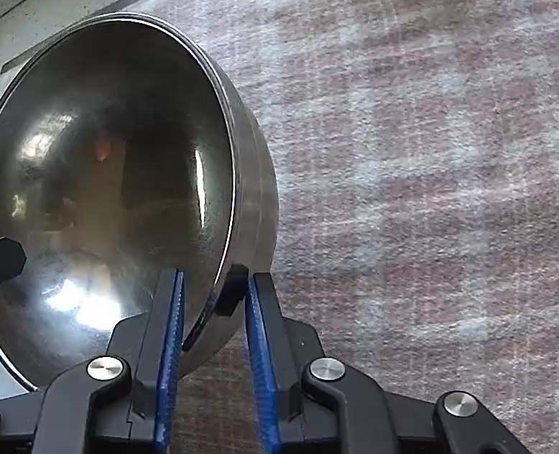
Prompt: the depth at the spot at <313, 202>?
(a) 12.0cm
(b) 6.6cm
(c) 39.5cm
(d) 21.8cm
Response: d

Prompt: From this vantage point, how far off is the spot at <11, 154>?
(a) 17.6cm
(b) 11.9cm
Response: a

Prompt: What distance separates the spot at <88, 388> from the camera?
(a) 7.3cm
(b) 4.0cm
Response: a

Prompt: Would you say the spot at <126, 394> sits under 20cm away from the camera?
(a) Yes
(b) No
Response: a

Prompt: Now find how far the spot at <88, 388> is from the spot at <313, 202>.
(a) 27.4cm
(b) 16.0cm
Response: b

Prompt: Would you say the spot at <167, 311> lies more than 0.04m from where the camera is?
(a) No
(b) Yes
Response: b

